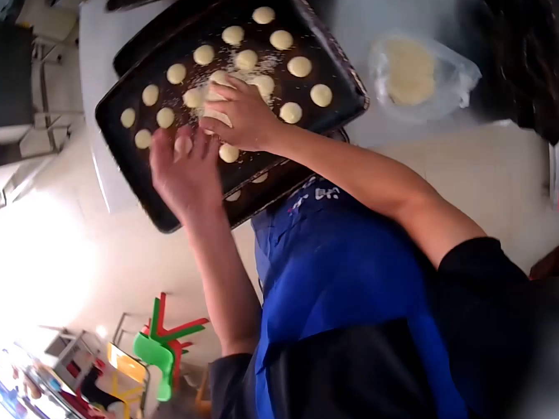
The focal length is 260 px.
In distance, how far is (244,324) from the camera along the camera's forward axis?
38.0 cm

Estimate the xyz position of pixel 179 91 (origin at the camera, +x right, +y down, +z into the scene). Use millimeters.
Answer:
(-248, -281, 540)

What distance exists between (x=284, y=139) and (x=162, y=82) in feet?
1.27

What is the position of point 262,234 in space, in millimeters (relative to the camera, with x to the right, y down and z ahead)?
(-40, 58, 601)

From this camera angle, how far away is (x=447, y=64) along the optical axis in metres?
0.48

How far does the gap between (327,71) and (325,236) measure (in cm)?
38.6

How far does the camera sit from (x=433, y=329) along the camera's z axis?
0.18m

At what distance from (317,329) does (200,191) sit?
0.23 metres

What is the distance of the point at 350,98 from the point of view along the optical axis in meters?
0.53

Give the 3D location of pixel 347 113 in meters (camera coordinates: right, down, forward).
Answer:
(0.154, -0.218, 0.540)

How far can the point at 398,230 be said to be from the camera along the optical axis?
351mm

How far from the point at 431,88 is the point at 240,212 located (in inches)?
24.20

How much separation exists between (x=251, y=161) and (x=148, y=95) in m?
0.32

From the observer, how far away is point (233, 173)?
1.954ft

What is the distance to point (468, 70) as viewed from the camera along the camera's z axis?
42.3 cm

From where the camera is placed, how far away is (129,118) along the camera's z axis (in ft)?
1.80

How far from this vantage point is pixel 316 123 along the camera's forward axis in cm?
55.8
